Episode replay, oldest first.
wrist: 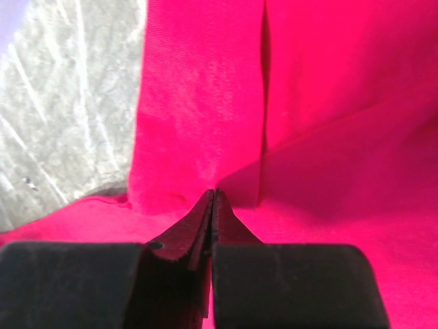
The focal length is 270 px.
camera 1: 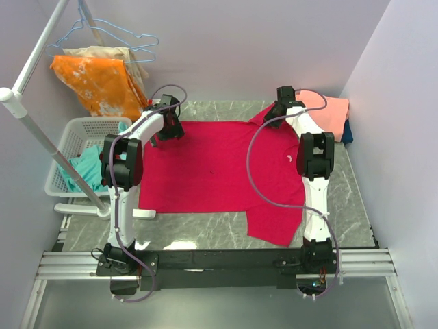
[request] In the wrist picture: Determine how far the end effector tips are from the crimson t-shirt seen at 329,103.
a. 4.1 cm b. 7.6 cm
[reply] b
